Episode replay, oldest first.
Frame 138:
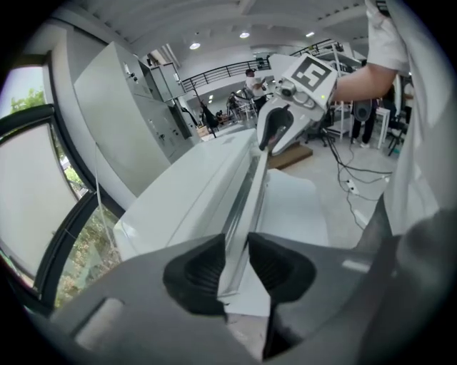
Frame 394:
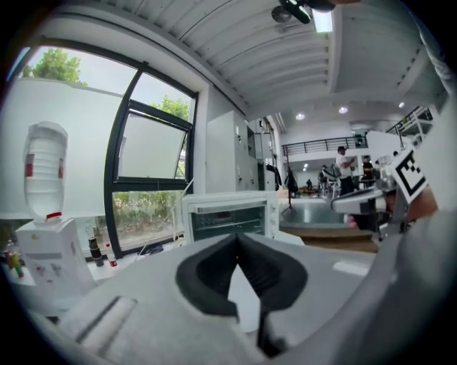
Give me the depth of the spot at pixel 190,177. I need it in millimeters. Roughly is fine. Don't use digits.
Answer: One thousand three hundred thirty-seven millimetres
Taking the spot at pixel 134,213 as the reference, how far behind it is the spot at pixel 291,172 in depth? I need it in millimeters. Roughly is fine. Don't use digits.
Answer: One thousand four hundred fifty-three millimetres
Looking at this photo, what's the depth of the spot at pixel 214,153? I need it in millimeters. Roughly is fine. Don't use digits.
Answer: One thousand one hundred fifty-eight millimetres
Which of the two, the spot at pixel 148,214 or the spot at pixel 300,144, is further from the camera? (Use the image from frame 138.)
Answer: The spot at pixel 300,144
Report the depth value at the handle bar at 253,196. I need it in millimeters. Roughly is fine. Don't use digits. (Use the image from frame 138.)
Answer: One hundred thirty-eight millimetres
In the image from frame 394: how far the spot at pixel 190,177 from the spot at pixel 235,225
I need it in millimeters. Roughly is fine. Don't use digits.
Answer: One thousand seventy-six millimetres
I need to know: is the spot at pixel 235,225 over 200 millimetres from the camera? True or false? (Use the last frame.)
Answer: True
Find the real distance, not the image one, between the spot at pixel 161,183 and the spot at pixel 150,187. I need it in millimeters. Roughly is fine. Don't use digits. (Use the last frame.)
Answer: One hundred thirty-five millimetres
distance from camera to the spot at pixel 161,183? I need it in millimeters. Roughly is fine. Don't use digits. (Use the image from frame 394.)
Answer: One thousand fifty-three millimetres
